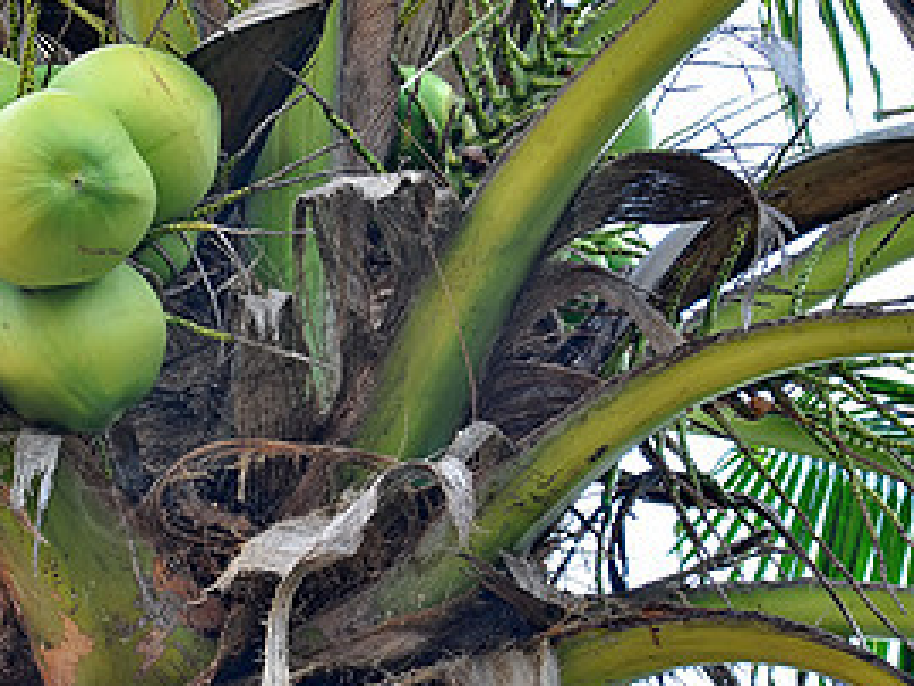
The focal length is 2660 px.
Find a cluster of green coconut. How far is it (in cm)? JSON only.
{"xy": [35, 215], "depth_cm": 255.9}
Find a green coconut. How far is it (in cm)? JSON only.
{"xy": [52, 191], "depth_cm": 256.2}
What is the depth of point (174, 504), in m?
2.961
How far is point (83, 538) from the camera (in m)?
2.849
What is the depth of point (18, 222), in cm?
256.4
